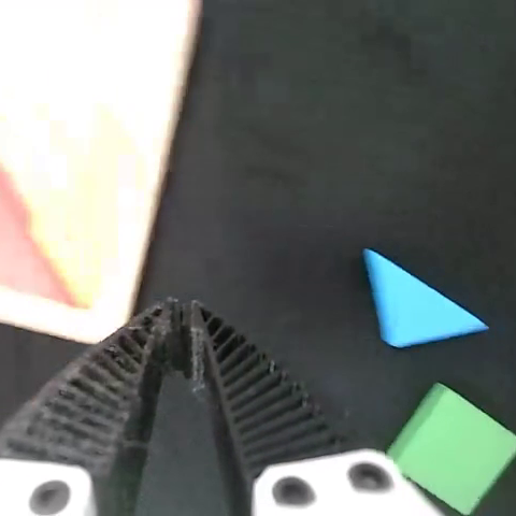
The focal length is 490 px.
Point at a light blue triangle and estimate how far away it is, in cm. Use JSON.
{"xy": [415, 306], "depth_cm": 17.3}
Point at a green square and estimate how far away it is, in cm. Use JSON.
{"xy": [453, 446], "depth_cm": 17.9}
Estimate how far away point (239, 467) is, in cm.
8.3
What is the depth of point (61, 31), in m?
0.164
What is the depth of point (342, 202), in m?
0.176
